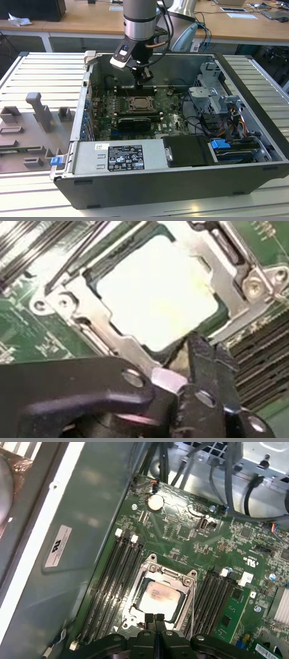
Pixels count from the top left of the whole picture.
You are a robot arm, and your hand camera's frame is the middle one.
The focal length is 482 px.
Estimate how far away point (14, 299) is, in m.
0.22
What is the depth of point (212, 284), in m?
0.21
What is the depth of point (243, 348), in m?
0.23
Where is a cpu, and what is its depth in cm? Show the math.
Position in the image: (156, 291)
Edges: (116, 324), (201, 264)
Size in pixels = √((201 − 116)² + (324 − 264)²) = 104 px
Real size ≈ 4.6 cm
Distance = focal length × real size ÷ size in pixels = 482 × 4.6 ÷ 104 = 21.3 cm
